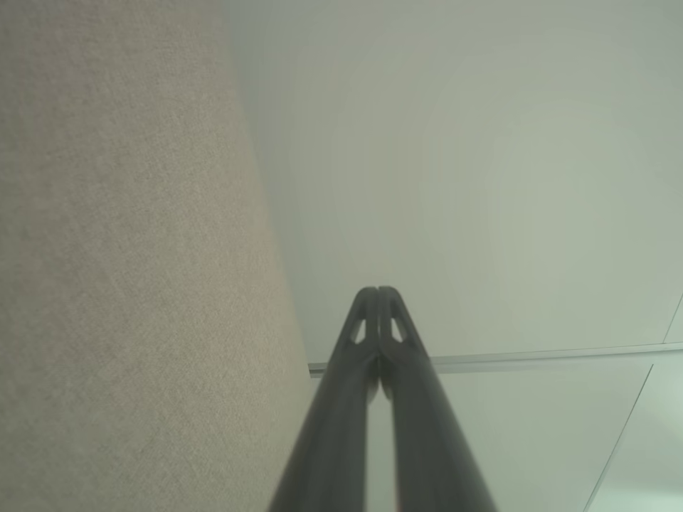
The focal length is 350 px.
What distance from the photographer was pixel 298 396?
18.14 inches

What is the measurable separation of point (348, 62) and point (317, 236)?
0.369 m

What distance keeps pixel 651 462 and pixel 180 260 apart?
1573 mm

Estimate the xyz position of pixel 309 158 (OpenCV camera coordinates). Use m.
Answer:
(-0.065, -0.207, 0.762)

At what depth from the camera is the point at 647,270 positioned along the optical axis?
2.358 feet

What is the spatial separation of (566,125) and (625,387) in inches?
31.80

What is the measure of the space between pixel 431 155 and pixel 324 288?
0.417 metres

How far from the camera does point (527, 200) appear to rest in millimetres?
727

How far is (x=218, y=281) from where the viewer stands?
28.5 centimetres

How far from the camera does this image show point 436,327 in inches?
36.02

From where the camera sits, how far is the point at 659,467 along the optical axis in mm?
1008

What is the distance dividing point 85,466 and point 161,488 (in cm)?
5.9

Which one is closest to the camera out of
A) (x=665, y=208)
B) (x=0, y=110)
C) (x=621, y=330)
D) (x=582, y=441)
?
(x=0, y=110)

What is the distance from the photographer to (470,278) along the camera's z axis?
0.837 meters

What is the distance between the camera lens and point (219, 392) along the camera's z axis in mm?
270

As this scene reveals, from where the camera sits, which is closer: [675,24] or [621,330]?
[675,24]

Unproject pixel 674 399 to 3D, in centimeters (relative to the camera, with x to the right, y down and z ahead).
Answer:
(99.8, 43.0, 88.2)

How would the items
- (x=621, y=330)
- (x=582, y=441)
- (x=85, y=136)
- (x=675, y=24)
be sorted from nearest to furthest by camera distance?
(x=85, y=136) → (x=675, y=24) → (x=621, y=330) → (x=582, y=441)

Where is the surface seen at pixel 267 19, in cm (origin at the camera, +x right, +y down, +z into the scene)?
(-13.5, -43.3, 66.3)

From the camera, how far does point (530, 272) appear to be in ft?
2.614

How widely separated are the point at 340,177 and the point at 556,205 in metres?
0.477

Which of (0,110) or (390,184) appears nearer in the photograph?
(0,110)

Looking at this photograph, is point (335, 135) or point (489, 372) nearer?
point (335, 135)
